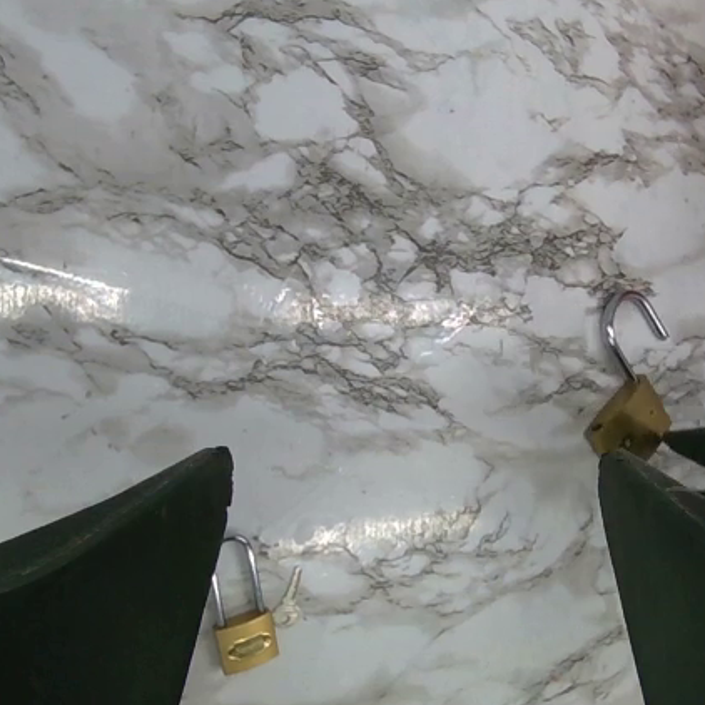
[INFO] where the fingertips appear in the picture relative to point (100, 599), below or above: Above.
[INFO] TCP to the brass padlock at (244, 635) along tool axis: 35 millimetres.
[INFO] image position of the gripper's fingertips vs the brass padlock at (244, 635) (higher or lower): Higher.
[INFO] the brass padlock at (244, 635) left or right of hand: Left.
